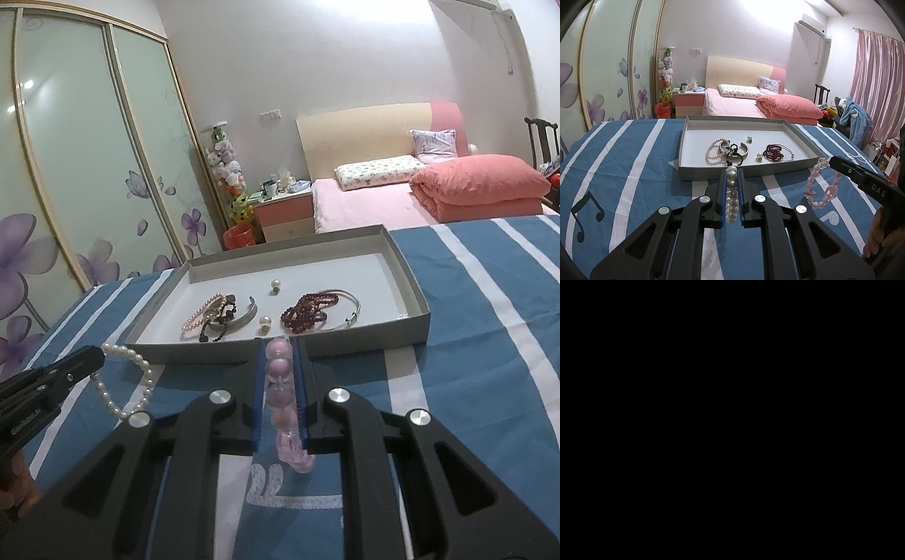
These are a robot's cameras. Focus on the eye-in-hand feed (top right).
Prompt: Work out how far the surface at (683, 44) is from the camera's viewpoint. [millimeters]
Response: 1638 millimeters

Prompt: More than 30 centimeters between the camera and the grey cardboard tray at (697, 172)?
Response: no

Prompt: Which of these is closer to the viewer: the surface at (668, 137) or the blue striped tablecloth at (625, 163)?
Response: the blue striped tablecloth at (625, 163)

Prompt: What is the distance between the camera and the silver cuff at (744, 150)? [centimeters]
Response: 31.2 centimeters

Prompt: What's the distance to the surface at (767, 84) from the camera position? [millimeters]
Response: 2147 millimeters

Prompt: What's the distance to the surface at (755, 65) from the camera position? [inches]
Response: 80.8 inches

